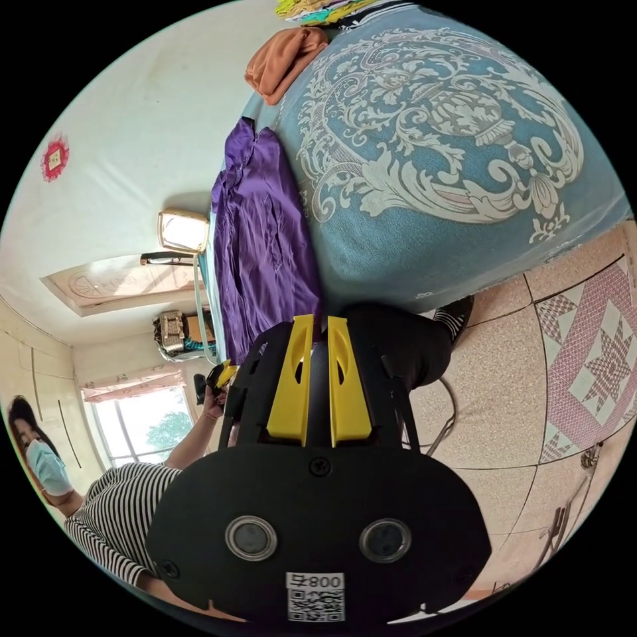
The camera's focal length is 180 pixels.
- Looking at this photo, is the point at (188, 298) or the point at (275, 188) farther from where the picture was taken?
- That would be the point at (188, 298).
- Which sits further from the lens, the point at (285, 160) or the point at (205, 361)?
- The point at (205, 361) is farther.
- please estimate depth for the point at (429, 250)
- The depth is 14.9 centimeters.
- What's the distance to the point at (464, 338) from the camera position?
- Roughly 58.1 centimeters from the viewpoint.
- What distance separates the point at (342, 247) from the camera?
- 21.2 centimeters, roughly.
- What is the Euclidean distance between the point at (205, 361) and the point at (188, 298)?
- Roughly 136.5 centimeters in a straight line.
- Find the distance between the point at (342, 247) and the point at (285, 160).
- It comes to 25.7 centimeters.
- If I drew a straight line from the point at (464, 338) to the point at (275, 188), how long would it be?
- Best guess: 76.8 centimeters.
